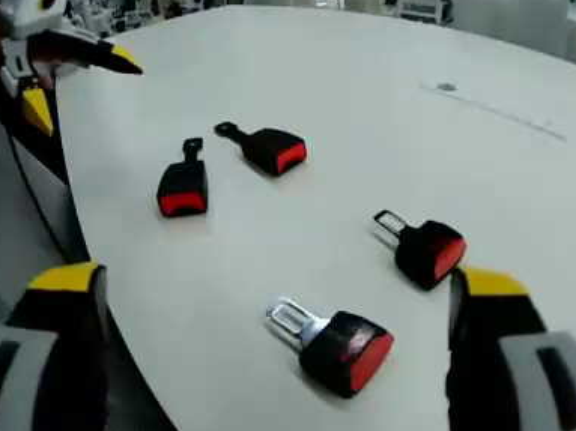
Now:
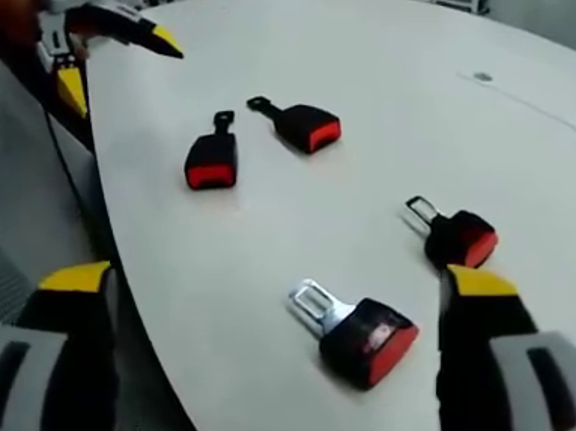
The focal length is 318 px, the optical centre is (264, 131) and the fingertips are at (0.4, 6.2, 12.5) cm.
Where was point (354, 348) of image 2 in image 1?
[333, 359]
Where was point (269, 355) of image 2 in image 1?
[252, 370]
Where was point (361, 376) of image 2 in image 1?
[343, 384]
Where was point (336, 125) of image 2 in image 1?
[301, 147]
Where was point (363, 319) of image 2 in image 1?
[338, 330]
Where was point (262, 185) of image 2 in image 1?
[233, 209]
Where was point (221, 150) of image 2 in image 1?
[192, 177]
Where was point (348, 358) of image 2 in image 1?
[327, 368]
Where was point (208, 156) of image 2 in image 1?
[179, 184]
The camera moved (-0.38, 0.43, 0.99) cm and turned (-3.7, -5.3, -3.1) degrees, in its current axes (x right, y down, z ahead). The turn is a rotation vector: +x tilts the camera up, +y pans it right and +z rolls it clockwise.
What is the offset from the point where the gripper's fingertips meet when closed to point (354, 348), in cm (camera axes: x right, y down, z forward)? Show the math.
Same point in image 1: (333, 359)
Lens distortion: too large to triangulate
Estimated depth ≈ 14.4 cm
Right of the camera ≈ 5.1 cm
Down from the camera ≈ 12.3 cm
From the fingertips = (right, down, depth) - fingertips = (5.1, 12.3, 14.4) - (0.4, 6.2, 12.5) = (4.7, 6.1, 1.9) cm
Between the fingers? no
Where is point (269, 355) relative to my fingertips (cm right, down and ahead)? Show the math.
Same point in image 1: (252, 370)
Lens distortion: too large to triangulate
Estimated depth ≈ 16.8 cm
Right of the camera ≈ 0.4 cm
Down from the camera ≈ 14.5 cm
From the fingertips = (right, down, depth) - fingertips = (0.4, 14.5, 16.8) - (0.4, 6.2, 12.5) = (0.0, 8.3, 4.3) cm
Between the fingers? no
